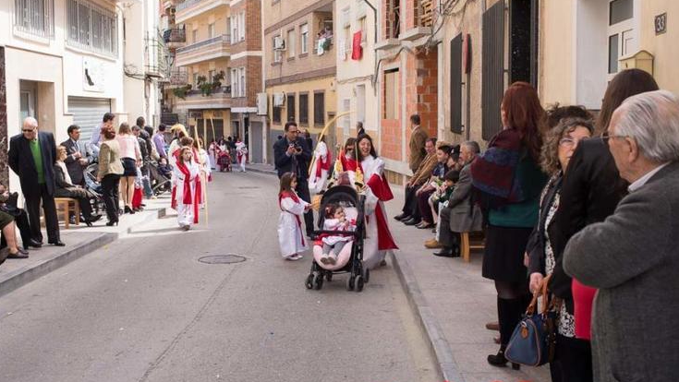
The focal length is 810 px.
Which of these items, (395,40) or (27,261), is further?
(395,40)

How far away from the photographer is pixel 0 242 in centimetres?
1037

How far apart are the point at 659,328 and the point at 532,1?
780 centimetres

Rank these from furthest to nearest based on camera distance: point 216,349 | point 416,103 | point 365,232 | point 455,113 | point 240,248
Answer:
1. point 416,103
2. point 455,113
3. point 240,248
4. point 365,232
5. point 216,349

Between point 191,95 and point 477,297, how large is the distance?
157 ft

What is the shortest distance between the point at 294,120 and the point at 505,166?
31508 millimetres

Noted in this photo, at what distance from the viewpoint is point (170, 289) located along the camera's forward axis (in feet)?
29.7

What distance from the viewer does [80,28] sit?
63.3 feet

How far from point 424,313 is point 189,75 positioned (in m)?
52.2

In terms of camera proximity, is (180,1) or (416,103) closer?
(416,103)

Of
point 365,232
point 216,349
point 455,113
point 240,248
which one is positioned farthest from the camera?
point 455,113

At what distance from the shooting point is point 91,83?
20078 mm

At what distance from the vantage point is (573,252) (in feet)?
9.90

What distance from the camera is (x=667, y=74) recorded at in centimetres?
596

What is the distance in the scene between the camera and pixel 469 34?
14309mm

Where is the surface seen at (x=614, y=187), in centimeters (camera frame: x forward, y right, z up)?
(386, 130, 2)

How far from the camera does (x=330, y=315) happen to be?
26.0 feet

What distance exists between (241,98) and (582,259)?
43.3 meters

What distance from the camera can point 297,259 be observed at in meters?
11.1

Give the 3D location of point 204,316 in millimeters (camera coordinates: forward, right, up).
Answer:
(7762, -1287, -1194)

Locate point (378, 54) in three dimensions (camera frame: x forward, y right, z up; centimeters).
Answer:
(2385, 114, 400)

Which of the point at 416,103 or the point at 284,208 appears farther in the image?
the point at 416,103

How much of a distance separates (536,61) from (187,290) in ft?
16.5
